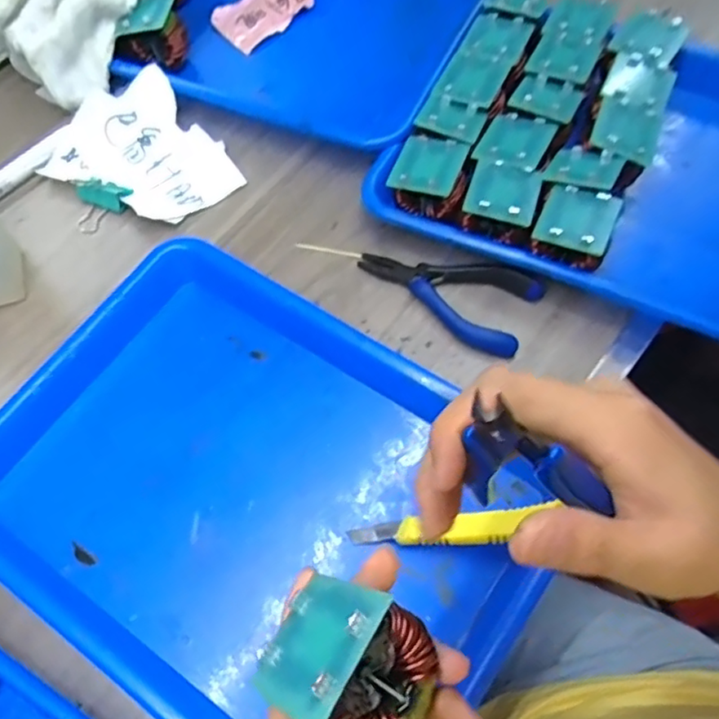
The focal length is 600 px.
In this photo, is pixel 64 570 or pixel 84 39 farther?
pixel 84 39

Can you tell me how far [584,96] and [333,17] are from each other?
0.251 metres

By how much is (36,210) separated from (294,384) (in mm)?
272

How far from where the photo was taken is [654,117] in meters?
0.463

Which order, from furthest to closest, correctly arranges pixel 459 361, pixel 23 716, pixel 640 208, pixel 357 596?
pixel 640 208 → pixel 459 361 → pixel 23 716 → pixel 357 596

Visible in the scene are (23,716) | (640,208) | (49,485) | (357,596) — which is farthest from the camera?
(640,208)

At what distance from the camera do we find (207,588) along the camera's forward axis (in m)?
0.341

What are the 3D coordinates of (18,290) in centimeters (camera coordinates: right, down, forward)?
(-25.5, -5.0, 44.2)

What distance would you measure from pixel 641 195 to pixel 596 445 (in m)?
0.371

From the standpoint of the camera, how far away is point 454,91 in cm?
47.4

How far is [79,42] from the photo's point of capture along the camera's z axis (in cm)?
51.8

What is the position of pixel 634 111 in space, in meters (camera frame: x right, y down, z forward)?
(0.192, -0.170, 0.463)

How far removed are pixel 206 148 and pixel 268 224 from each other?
95 millimetres

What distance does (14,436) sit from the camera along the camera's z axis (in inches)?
14.49

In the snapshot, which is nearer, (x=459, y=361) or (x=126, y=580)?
(x=126, y=580)

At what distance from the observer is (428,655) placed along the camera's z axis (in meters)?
0.188

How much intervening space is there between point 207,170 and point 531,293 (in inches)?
10.75

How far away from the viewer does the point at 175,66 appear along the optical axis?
0.560 metres

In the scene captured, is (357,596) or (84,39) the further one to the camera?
(84,39)

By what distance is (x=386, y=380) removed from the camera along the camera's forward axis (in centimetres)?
39.0

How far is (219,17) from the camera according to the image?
596 millimetres

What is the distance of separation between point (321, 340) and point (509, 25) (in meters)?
0.301

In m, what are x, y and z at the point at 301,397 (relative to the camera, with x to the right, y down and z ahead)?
(-0.040, 0.028, 0.399)
